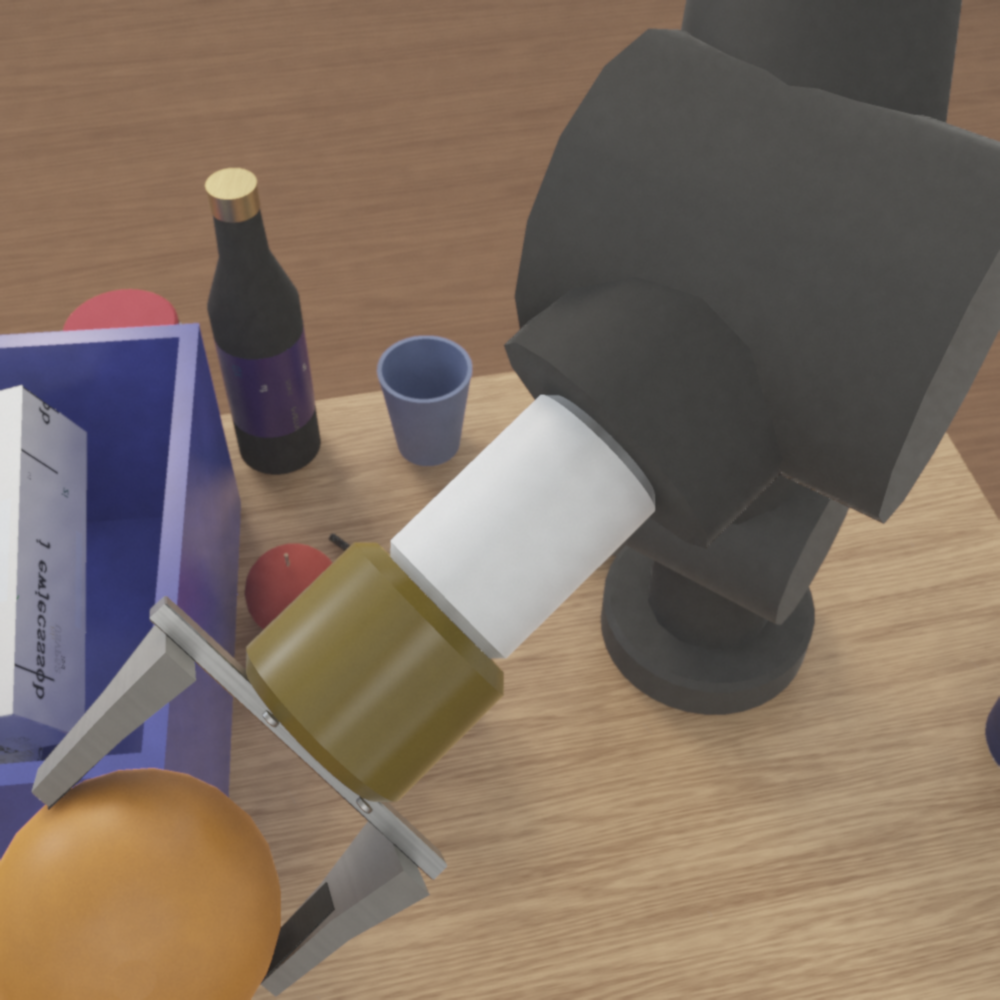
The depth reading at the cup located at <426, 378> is 36.2 in.
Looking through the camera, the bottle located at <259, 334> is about 31.9 in away.
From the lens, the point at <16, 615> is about 26.2 in away.
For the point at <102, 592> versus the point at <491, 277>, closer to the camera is the point at <102, 592>.
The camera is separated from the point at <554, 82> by 108.1 in.
